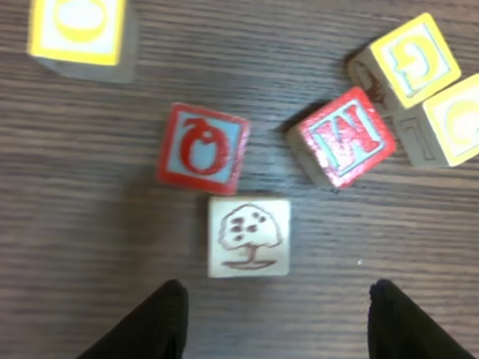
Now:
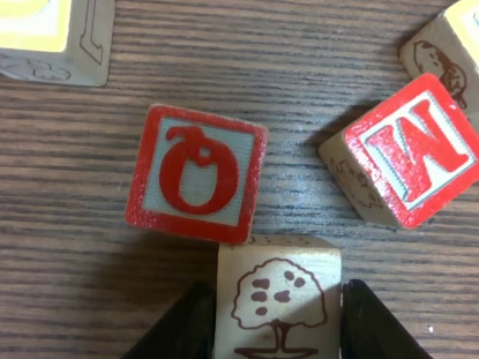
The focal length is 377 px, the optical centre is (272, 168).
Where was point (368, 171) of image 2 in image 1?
[314, 150]
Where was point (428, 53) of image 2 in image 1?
[362, 70]
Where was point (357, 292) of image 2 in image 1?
on the gripper
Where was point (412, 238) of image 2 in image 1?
[349, 199]
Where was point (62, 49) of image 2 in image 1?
[115, 63]
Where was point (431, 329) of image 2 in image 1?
[359, 262]
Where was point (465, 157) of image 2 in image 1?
[378, 143]
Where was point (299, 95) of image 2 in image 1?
[273, 94]
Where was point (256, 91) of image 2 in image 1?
[242, 91]
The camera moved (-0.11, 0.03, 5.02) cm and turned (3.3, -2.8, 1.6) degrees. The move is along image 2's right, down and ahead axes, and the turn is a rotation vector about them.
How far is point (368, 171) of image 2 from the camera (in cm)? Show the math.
Same point in image 1: (314, 150)
Lens distortion: small
Without the rotation = (314, 150) rotated by (-3.3, 2.8, -1.6) degrees = (332, 170)
Parallax in x = 332 - 368 = -36 px
Pixels from centre = 332 - 272 = 60 px
Depth = (focal length * move right - pixels from centre * move ahead) / parallax = (377 * (-0.11) - 60 * 5.02) / (-36) = (-41.47 - 301.2) / (-36) = -342.67 / (-36) = 9.5 cm
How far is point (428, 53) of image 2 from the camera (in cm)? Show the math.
Same point in image 1: (362, 70)
Lens distortion: small
Without the rotation = (362, 70) rotated by (-3.3, 2.8, -1.6) degrees = (378, 89)
Parallax in x = 378 - 428 = -50 px
Pixels from centre = 378 - 272 = 106 px
Depth = (focal length * move right - pixels from centre * move ahead) / parallax = (377 * (-0.11) - 106 * 5.02) / (-50) = (-41.47 - 532.12) / (-50) = -573.59 / (-50) = 11.5 cm
